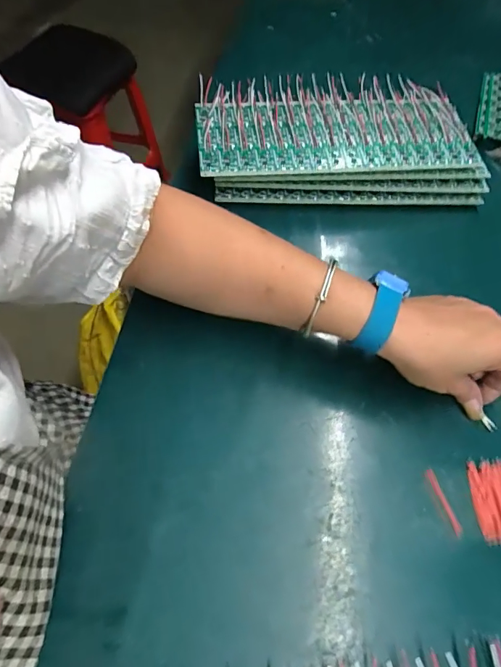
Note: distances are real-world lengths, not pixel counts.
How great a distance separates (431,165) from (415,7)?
45.03 inches

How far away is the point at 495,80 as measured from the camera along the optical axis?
623mm

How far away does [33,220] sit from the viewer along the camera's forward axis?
0.186 m

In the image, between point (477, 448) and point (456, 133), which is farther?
point (456, 133)

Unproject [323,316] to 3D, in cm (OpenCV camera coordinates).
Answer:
(5.3, -1.3, 30.0)

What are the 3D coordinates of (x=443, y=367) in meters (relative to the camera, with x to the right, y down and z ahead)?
(0.138, 0.023, 0.295)

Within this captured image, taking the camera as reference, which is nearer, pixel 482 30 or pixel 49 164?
pixel 49 164

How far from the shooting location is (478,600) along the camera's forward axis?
0.929 feet

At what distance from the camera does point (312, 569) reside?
291mm

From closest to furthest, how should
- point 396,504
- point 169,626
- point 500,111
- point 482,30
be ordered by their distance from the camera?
point 169,626, point 396,504, point 500,111, point 482,30

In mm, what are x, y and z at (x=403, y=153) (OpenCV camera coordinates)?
(171, -202, 440)

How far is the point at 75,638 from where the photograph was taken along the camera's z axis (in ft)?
0.872

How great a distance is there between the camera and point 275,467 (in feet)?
1.055

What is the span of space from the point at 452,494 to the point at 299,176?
323mm

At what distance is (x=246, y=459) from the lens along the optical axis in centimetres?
32.4

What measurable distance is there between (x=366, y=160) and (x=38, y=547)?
43.6 cm

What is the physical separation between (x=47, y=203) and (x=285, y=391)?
22.8 cm

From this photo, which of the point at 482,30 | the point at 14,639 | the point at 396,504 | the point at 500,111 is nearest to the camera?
the point at 14,639

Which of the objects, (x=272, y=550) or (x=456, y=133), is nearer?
(x=272, y=550)

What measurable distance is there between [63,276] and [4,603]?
167 mm

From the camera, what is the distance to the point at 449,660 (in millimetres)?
256

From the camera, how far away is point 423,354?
290mm

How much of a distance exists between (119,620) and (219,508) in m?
0.087
